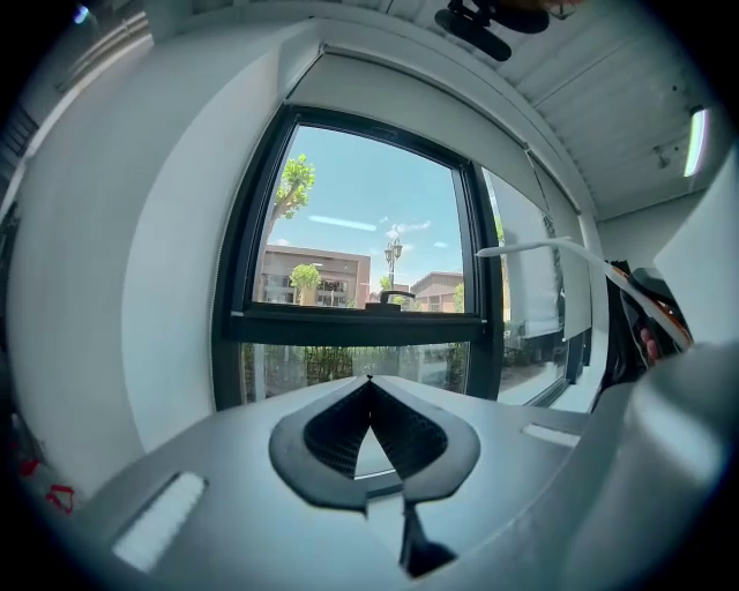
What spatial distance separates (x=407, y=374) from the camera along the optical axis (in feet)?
1.754
